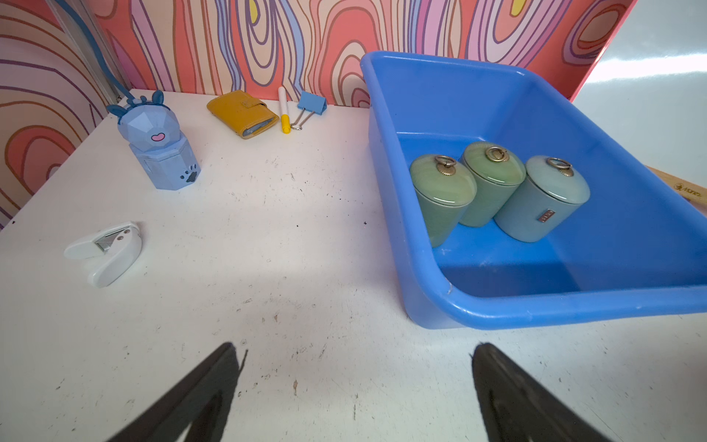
<question>The camera defines the axes x right, y up, z backward. What's the position of the yellow wallet relative to it in cm?</question>
<answer>-19.6, 17.1, -42.7</answer>
